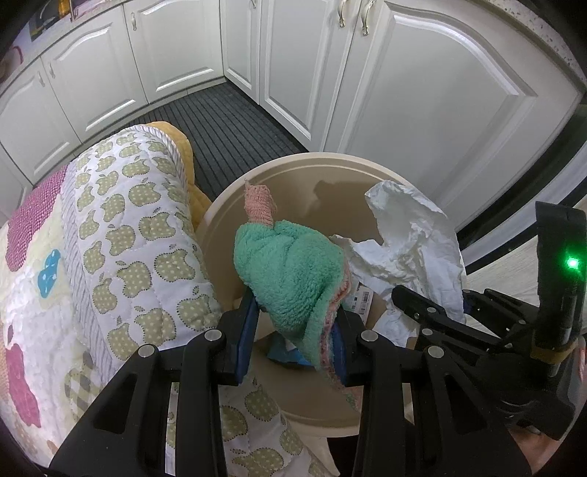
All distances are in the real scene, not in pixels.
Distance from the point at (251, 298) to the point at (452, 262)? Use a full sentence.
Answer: In the real scene, the point at (452, 262) and the point at (251, 298) are separated by 129 mm, point to point.
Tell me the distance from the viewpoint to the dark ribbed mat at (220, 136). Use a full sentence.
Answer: The camera is separated from the dark ribbed mat at (220, 136) by 840 mm.
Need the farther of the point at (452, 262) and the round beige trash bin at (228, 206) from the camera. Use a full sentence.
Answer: Given the point at (452, 262) and the round beige trash bin at (228, 206), the farther one from the lens is the round beige trash bin at (228, 206).
